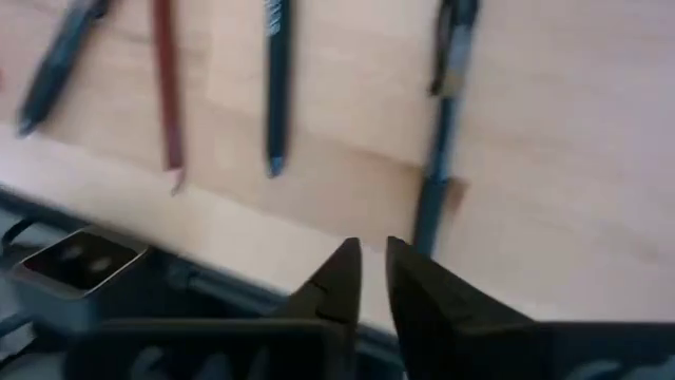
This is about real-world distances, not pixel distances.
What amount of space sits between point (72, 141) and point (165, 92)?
0.07 m

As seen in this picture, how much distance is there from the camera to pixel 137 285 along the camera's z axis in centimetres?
18.6

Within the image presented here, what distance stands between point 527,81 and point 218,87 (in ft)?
0.45

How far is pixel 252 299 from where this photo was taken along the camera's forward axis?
0.20 meters

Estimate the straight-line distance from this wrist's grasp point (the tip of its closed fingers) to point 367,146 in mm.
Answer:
64

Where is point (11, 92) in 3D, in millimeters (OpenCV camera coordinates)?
(-187, -56, 194)

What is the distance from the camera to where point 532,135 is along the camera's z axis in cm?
14.3

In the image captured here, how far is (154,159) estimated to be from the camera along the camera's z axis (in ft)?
0.61

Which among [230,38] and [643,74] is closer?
[643,74]

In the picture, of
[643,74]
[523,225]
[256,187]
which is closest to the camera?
[643,74]

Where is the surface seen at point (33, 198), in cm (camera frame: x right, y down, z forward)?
(-19.6, 0.5, 21.7)

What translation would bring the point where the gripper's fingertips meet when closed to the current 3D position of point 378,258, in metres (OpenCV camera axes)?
(0.010, 0.016, 0.068)

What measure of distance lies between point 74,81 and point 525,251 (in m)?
0.25

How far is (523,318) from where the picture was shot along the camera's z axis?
58mm

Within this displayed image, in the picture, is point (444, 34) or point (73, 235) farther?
point (73, 235)

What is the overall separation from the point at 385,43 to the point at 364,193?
0.223 feet

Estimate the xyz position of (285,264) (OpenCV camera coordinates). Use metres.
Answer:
(-0.030, 0.041, 0.190)

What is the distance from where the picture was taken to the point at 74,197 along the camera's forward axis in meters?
0.21

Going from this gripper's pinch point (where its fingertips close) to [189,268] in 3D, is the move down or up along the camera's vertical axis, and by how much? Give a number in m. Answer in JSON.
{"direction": "down", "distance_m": 0.028}

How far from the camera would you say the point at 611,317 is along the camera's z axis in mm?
161

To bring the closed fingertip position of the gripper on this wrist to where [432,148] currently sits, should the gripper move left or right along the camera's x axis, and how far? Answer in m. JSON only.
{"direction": "right", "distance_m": 0.030}

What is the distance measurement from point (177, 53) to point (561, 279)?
21.2 cm

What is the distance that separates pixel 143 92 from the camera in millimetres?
175

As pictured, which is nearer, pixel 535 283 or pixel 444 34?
pixel 444 34

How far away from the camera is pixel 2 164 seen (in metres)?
0.21

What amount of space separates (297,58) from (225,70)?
0.04 meters

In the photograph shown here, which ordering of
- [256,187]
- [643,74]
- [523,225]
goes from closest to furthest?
[643,74], [523,225], [256,187]
